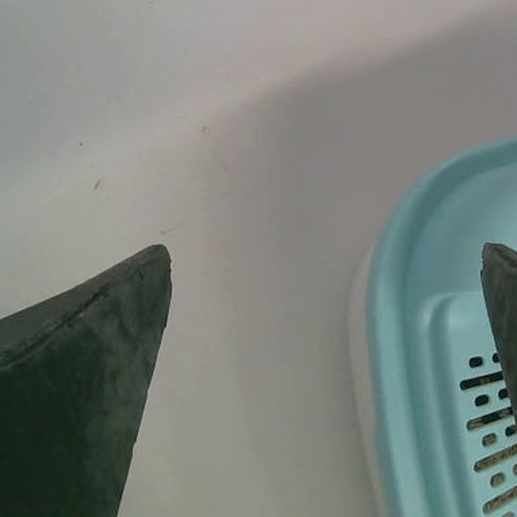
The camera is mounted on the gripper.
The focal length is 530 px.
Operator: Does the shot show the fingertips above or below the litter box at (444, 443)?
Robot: above
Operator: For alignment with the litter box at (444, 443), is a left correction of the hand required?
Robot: no
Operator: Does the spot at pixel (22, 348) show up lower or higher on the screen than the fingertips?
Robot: lower
